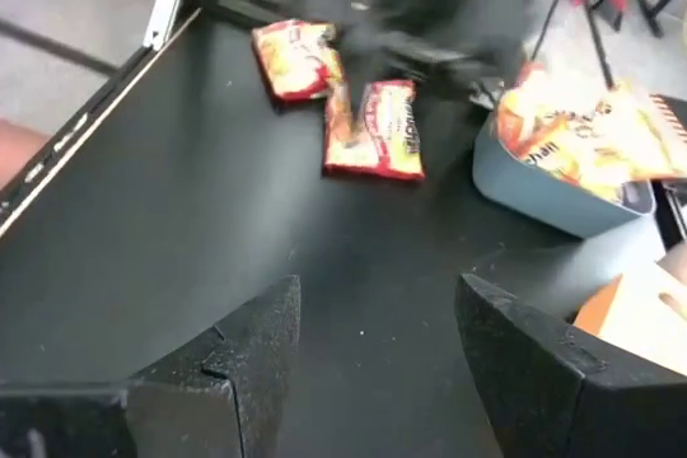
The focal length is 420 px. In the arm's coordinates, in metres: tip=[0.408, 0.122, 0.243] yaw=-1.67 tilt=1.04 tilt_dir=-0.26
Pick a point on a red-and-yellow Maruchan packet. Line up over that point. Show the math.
Red-and-yellow Maruchan packet: pixel (372, 146)
Where the gripper would land: (275, 456)
Offset right in the picture ≈ 0.068 m
Offset up in the picture ≈ 0.301 m
Picture right, in the arm's axes = (cos(yaw), sin(yaw)) = (cos(-1.67), sin(-1.67)) = (-0.099, -0.995)
Picture up, in the arm's axes = (-sin(yaw), cos(yaw)) = (0.995, -0.099)
Move = offset right · picture right + offset up · picture up = 0.068 · (-0.099, -0.995) + 0.301 · (0.995, -0.099) = (0.293, -0.097) m
Goal = tip + move = (0.408, 0.122) + (0.293, -0.097) = (0.701, 0.025) m
Distance to move = √(0.293² + (-0.097)²) = 0.309 m
Already lined up (within 0.02 m)? 0.309 ≥ 0.02, so no
